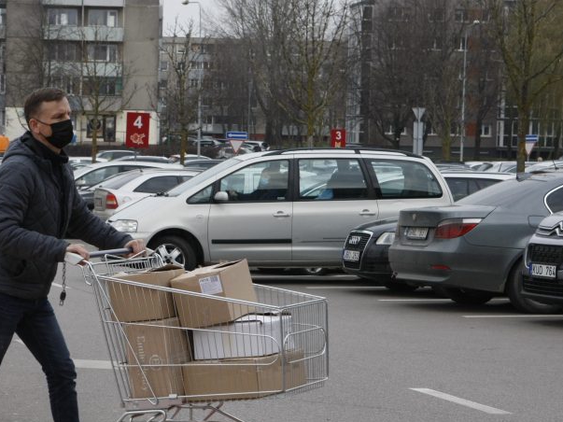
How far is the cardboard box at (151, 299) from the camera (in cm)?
562.9
